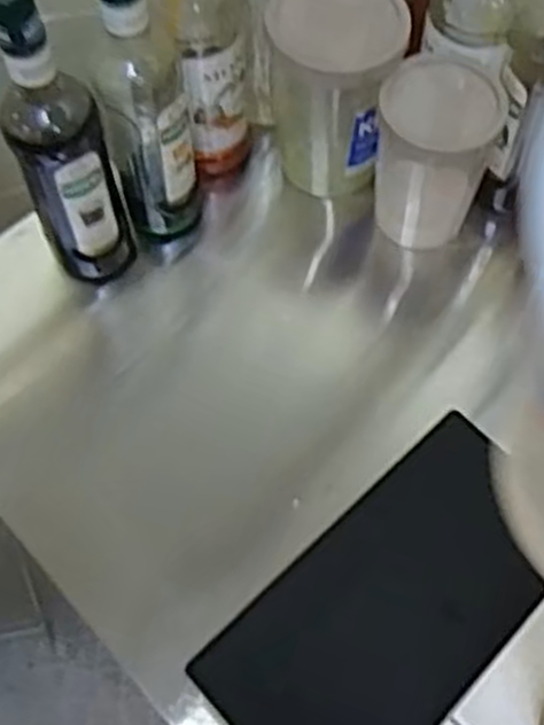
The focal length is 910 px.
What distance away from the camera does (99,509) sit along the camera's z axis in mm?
973

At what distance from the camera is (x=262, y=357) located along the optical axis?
1.204m

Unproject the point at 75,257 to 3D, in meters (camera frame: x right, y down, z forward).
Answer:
(-0.175, -0.094, 0.803)

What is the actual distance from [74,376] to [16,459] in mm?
102

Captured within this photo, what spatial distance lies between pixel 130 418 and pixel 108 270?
0.249 metres

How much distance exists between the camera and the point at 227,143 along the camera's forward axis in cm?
84.8

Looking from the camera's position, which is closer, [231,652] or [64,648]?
[231,652]

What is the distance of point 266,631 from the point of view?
2.314 ft

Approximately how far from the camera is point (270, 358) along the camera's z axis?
1212 mm

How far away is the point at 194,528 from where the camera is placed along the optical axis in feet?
3.521

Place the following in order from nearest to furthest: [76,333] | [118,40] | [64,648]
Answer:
[118,40] → [76,333] → [64,648]

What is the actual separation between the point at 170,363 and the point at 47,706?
670mm

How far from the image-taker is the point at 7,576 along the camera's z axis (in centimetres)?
144.9

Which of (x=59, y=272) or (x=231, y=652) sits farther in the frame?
(x=59, y=272)

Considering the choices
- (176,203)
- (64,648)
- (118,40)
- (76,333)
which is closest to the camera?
(118,40)

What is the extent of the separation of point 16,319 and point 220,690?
38.7cm

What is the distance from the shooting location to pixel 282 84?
0.774m

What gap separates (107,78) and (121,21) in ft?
0.222

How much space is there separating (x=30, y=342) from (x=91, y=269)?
103mm

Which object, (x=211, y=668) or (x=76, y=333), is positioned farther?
(x=76, y=333)

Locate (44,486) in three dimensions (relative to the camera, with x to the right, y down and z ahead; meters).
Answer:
(-0.224, 0.121, 0.906)

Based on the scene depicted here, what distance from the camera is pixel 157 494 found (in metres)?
1.064

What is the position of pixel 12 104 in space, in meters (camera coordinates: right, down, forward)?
(-0.192, -0.191, 0.659)
